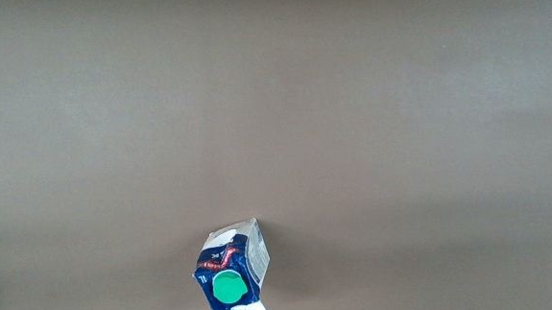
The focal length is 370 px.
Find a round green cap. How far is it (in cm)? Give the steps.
Pixel: (229, 288)
Opposite edges: (216, 274), (239, 298)
Size in pixels = √((239 - 216)² + (298 - 274)²) = 33 px
Actual size ≈ 3.3 cm
Distance = focal length · actual size / size in pixels = 370 · 3.3 / 33 = 37.0 cm
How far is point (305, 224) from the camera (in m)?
0.57
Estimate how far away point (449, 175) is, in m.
0.56
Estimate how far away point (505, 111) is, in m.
0.55
